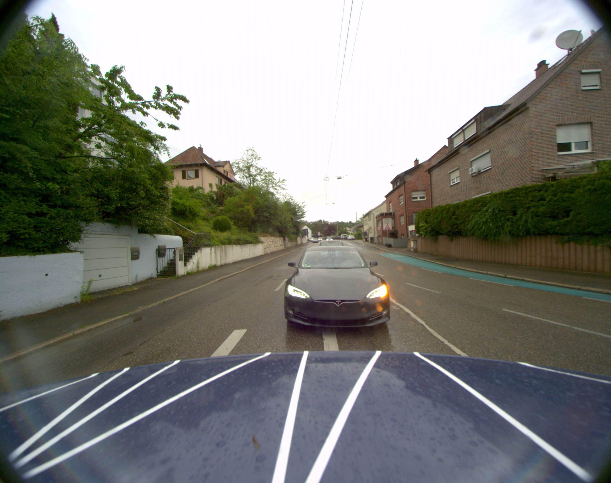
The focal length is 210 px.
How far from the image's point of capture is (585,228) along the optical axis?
28.4 ft

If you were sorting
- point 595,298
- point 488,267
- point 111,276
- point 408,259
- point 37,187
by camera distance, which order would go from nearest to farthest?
1. point 37,187
2. point 595,298
3. point 111,276
4. point 488,267
5. point 408,259

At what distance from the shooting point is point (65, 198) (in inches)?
236

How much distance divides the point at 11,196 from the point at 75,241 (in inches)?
62.9

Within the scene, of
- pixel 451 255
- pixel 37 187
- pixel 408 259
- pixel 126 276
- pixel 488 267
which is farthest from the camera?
pixel 408 259

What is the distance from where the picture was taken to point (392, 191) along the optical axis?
33.7 meters

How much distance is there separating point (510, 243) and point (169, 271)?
1778 centimetres

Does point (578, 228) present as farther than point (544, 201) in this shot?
No

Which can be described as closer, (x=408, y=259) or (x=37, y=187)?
(x=37, y=187)

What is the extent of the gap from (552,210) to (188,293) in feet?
51.1

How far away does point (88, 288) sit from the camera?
299 inches

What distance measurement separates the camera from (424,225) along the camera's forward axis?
17149mm

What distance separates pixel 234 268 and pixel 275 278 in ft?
16.7

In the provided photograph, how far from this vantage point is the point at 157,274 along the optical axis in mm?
10812

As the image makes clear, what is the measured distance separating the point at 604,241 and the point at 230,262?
19218mm

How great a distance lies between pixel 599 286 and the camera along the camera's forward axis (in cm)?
735

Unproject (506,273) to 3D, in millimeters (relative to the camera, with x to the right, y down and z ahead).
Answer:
(9217, 1359, 9892)

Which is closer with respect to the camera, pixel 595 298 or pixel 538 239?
pixel 595 298

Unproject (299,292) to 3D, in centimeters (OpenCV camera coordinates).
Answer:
(-12, 86, 377)

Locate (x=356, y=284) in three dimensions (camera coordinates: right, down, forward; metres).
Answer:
(0.95, 0.77, 4.13)

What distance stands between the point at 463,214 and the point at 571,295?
769 cm

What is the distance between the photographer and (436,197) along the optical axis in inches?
854

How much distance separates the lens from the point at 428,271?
37.7ft
